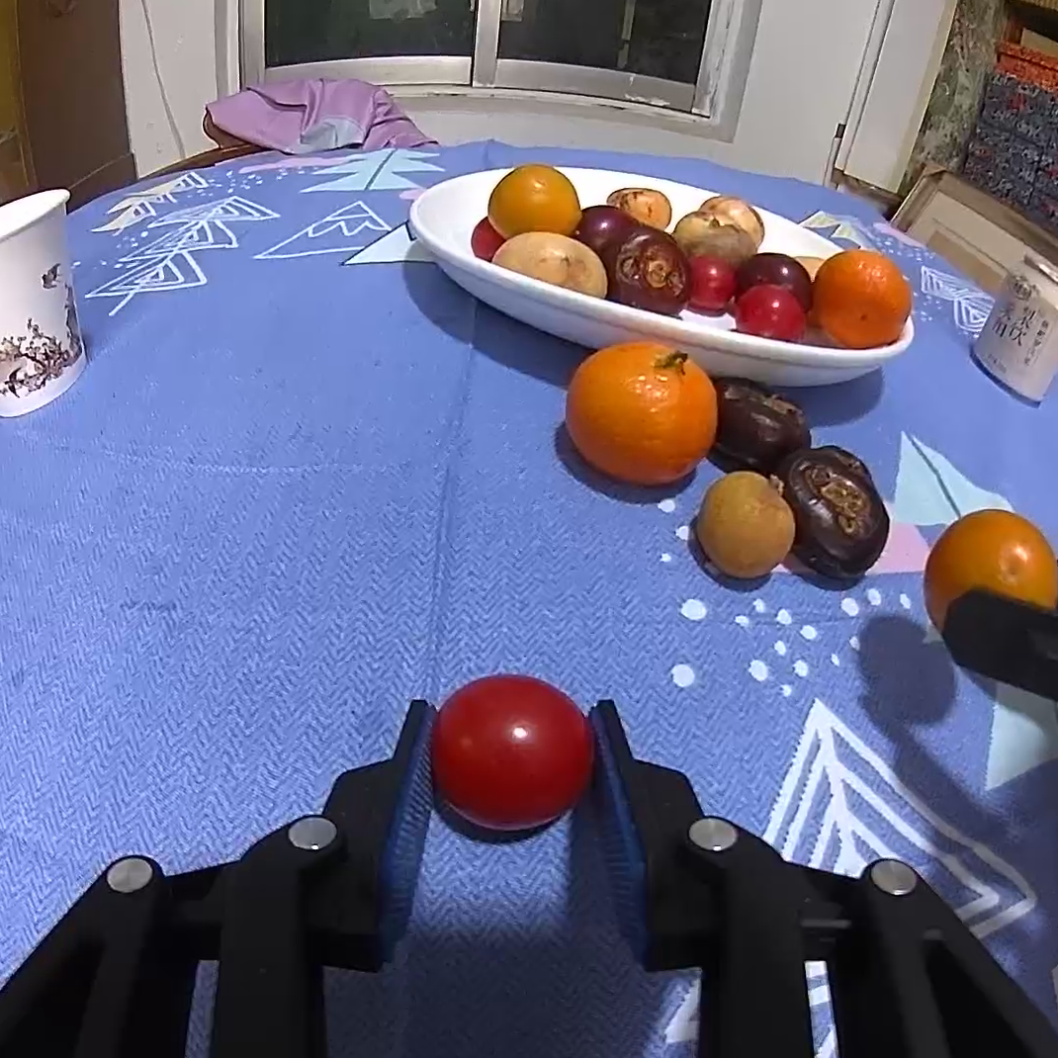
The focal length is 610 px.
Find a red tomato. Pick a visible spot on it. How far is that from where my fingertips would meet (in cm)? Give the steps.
Where the fingertips would meet: pixel (508, 728), depth ≈ 13.1 cm
Red tomato: pixel (510, 742), depth ≈ 10.1 cm
Ahead = object depth - fingertip depth = 10.1 - 13.1 = -3.0 cm
Right of the fingertips ≈ 0.0 cm
Down from the fingertips ≈ -0.6 cm
Distance = √(ahead² + right² + down²) = √((-3.0)² + 0.0² + (-0.6)²) = 3.1 cm
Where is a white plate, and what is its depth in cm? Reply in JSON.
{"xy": [445, 216], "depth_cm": 27.2}
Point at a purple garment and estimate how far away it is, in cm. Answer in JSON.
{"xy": [297, 117], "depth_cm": 79.2}
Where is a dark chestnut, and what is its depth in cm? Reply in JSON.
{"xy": [840, 514], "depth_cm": 15.9}
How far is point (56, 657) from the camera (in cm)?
12.8
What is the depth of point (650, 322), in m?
0.181
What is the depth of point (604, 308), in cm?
18.4
